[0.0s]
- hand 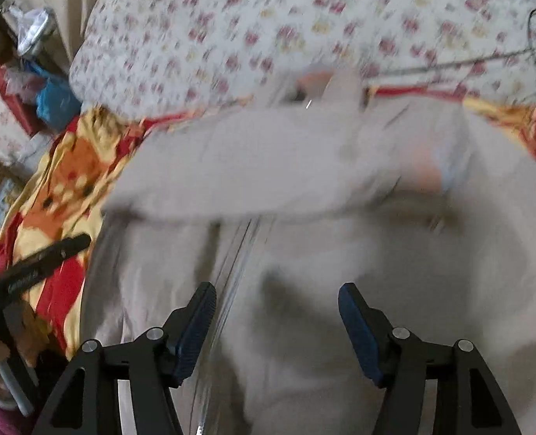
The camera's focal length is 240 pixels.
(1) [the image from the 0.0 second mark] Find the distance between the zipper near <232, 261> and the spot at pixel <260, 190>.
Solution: That's roughly 7.2 centimetres.
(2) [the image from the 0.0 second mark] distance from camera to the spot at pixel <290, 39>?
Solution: About 30.3 centimetres.
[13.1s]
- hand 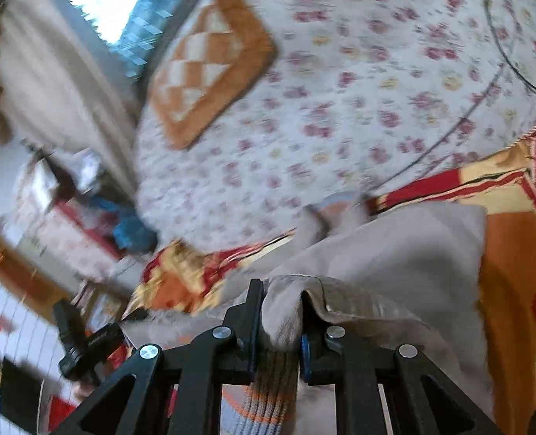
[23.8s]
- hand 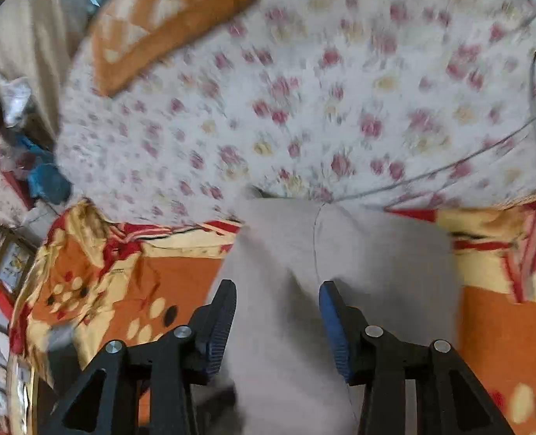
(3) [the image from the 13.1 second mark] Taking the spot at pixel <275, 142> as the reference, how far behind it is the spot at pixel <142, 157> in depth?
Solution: Roughly 28.3 centimetres farther from the camera.
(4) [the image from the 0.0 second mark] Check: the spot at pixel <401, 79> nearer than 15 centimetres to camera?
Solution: no
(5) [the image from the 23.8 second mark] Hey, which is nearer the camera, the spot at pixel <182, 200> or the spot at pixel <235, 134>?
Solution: The spot at pixel <235, 134>, by the look of it.
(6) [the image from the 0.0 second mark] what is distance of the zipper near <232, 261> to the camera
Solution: 17.6 centimetres from the camera.
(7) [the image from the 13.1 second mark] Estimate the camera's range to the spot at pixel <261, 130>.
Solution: It's 47.3 centimetres away.
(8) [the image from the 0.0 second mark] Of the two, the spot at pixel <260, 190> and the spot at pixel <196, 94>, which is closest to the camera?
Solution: It's the spot at pixel <260, 190>.
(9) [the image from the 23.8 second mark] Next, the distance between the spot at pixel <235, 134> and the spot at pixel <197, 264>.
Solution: Around 20.7 centimetres.
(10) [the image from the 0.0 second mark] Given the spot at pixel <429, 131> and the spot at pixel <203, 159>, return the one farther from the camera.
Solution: It's the spot at pixel <203, 159>.
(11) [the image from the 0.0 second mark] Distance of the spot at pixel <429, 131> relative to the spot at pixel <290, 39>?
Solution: My estimate is 25.9 centimetres.
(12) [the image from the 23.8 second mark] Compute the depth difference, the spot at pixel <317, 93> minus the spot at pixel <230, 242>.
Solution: Something like -10.2 centimetres.
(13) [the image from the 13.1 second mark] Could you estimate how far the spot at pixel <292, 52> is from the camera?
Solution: Estimated at 34.9 centimetres.
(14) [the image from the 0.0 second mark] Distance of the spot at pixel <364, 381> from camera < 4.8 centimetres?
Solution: no
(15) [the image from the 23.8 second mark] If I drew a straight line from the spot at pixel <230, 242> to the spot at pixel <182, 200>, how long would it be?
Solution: Looks like 12.7 centimetres.
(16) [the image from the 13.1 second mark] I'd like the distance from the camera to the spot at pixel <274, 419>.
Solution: Roughly 6.2 centimetres from the viewpoint.
